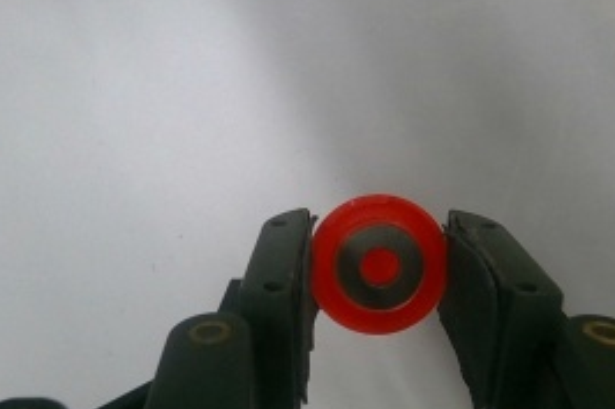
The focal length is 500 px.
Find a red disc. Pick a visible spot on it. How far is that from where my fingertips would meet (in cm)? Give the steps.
Where the fingertips would meet: at (378, 269), depth ≈ 11.2 cm
Red disc: at (371, 211), depth ≈ 8.9 cm
Forward = object depth - fingertip depth = 8.9 - 11.2 = -2.3 cm
Right of the fingertips ≈ -0.3 cm
Down from the fingertips ≈ -1.2 cm
Total distance = sqrt(forward^2 + right^2 + down^2) = sqrt((-2.3)^2 + (-0.3)^2 + (-1.2)^2) = 2.6 cm
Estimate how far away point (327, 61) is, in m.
0.167
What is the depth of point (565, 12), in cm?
16.5
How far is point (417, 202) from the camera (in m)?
0.160
